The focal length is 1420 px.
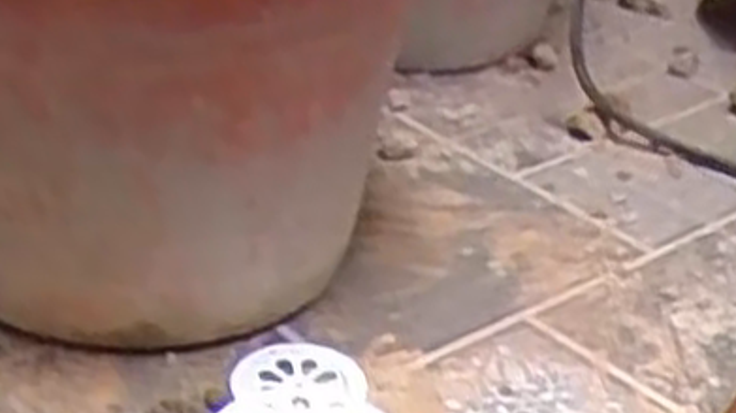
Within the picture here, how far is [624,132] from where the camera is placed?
0.840 m

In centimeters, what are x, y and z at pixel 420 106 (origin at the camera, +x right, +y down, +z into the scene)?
(3.2, -6.0, 86.0)

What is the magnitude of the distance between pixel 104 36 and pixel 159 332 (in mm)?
145

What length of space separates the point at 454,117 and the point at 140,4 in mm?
388

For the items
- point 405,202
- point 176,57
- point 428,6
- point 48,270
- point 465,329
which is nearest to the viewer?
point 176,57

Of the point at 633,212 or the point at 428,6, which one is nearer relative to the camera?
the point at 633,212

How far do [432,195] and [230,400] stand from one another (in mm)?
224

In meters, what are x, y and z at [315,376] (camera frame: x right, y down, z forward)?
(-0.022, 0.071, 0.597)

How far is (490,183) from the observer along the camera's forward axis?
30.53 inches

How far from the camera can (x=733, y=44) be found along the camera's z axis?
98.6 cm

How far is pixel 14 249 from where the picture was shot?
1.875 feet

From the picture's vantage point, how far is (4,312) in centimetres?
60.0

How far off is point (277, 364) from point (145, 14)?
0.571 feet

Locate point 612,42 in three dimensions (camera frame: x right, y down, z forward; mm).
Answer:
(172, -115, 991)

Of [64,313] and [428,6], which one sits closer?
[64,313]

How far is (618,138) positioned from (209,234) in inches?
13.51

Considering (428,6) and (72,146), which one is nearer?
(72,146)

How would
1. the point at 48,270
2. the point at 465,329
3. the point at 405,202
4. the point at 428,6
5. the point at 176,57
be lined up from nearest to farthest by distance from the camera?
the point at 176,57, the point at 48,270, the point at 465,329, the point at 405,202, the point at 428,6

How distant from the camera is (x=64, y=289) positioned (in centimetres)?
58.4

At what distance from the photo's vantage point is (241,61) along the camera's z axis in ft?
1.727

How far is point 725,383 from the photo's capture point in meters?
0.615

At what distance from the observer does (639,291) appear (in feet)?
2.247

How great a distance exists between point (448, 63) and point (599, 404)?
1.163ft
